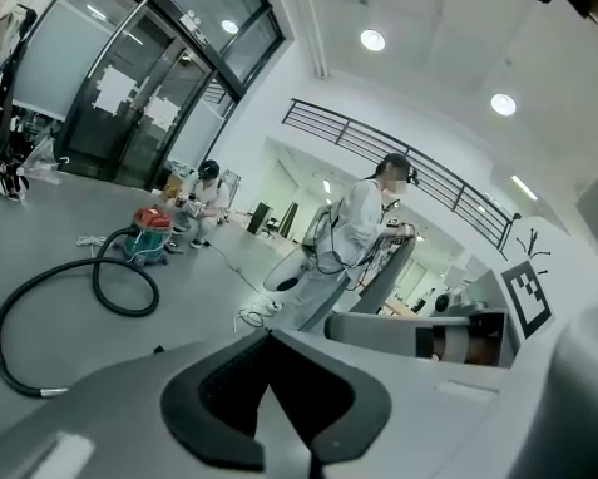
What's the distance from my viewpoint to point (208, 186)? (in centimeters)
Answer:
189.1 centimeters
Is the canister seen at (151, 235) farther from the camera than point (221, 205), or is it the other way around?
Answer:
Point (221, 205)
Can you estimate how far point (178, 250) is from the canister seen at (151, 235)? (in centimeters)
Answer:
59.9 centimeters
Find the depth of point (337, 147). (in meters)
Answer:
4.337 meters
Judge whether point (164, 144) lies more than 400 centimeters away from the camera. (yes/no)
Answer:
No
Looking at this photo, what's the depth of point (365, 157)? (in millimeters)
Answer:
4230 millimeters
